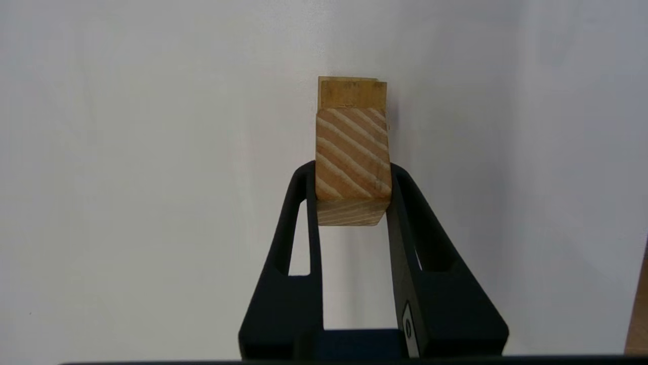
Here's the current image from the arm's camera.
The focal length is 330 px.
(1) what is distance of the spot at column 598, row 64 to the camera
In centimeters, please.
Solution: 16.5 centimeters
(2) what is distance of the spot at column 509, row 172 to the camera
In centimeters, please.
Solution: 18.7 centimeters
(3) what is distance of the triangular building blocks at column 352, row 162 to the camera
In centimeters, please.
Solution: 11.3 centimeters
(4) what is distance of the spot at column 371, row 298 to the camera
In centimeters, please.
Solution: 22.5 centimeters
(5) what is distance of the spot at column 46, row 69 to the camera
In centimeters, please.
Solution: 20.9 centimeters
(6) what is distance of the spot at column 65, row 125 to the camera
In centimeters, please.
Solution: 22.0 centimeters
